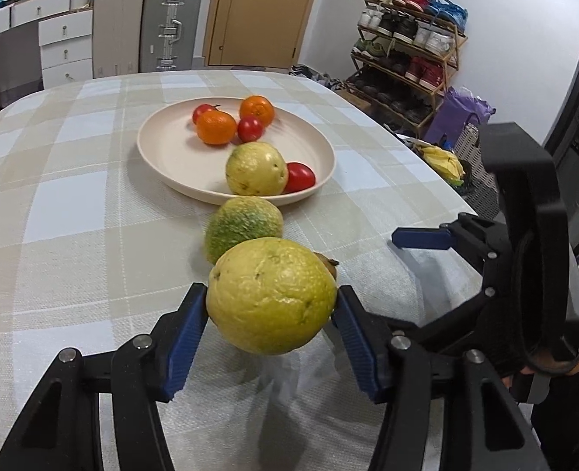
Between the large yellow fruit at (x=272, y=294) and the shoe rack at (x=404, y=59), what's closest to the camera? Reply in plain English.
The large yellow fruit.

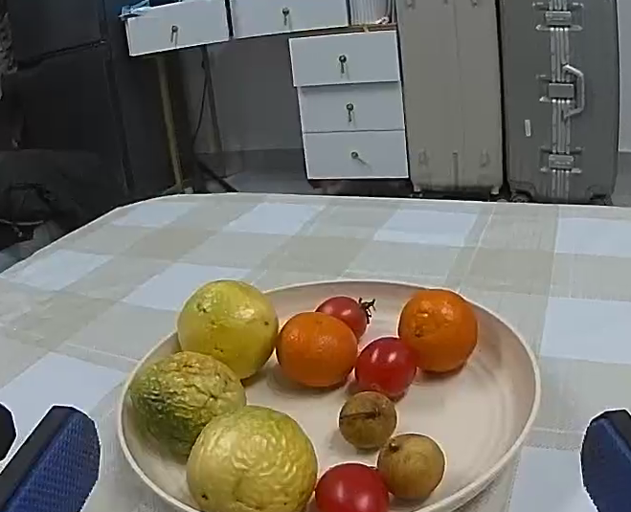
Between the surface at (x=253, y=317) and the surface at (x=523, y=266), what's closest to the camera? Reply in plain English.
The surface at (x=253, y=317).

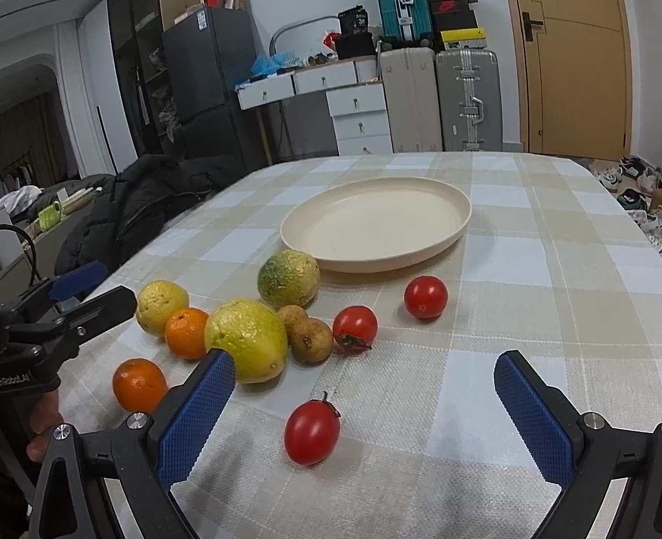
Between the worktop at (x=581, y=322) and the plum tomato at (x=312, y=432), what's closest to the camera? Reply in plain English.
The plum tomato.

